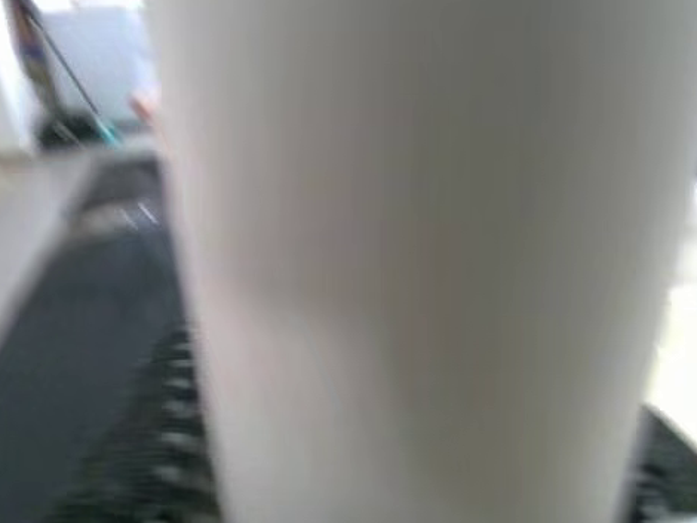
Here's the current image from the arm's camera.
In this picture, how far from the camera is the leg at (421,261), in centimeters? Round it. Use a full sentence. The depth of the leg at (421,261) is 5 centimeters.
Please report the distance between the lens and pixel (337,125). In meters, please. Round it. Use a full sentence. The distance from the camera to pixel (337,125) is 0.05 meters.
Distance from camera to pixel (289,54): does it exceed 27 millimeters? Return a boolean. True
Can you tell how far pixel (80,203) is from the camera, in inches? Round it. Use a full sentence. Pixel (80,203) sits 24 inches from the camera.
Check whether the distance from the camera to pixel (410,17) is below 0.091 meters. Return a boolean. True
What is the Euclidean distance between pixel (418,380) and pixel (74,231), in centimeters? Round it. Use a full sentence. Pixel (74,231) lies at a distance from pixel (418,380) of about 56 centimeters.
